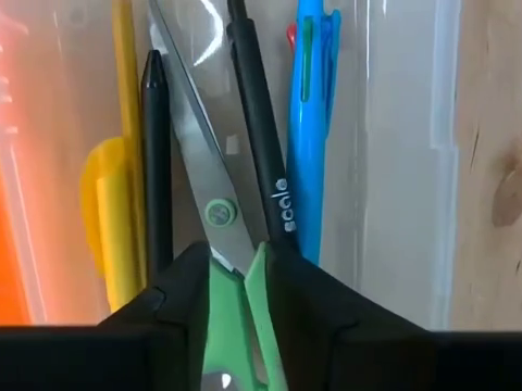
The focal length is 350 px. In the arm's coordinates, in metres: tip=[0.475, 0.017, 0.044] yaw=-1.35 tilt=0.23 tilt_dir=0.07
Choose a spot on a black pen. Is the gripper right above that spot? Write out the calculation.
Black pen: pixel (276, 199)
Going straight down, the gripper lands at: (237, 247)
Offset right in the picture ≈ 0.011 m
Offset up in the picture ≈ 0.018 m
Picture right, in the arm's axes = (cos(yaw), sin(yaw)) = (cos(-1.35), sin(-1.35)) = (0.219, -0.976)
Picture up, in the arm's axes = (-sin(yaw), cos(yaw)) = (0.976, 0.219)
Move = offset right × picture right + offset up × picture up = 0.011 × (0.219, -0.976) + 0.018 × (0.976, 0.219) = (0.020, -0.007) m
Target = tip + move = (0.475, 0.017) + (0.020, -0.007) = (0.495, 0.010) m
Length of the move = √(0.020² + (-0.007)²) = 0.021 m
Lined up (within 0.02 m)? 0.021 ≥ 0.02, so no
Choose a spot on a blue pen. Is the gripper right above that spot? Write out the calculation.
Blue pen: pixel (314, 65)
Going straight down, the gripper lands at: (237, 247)
Offset right in the picture ≈ 0.025 m
Offset up in the picture ≈ 0.062 m
Picture right, in the arm's axes = (cos(yaw), sin(yaw)) = (cos(-1.35), sin(-1.35)) = (0.219, -0.976)
Picture up, in the arm's axes = (-sin(yaw), cos(yaw)) = (0.976, 0.219)
Move = offset right × picture right + offset up × picture up = 0.025 × (0.219, -0.976) + 0.062 × (0.976, 0.219) = (0.066, -0.011) m
Target = tip + move = (0.475, 0.017) + (0.066, -0.011) = (0.541, 0.006) m
Length of the move = √(0.066² + (-0.011)²) = 0.067 m
Lined up (within 0.02 m)? 0.067 ≥ 0.02, so no
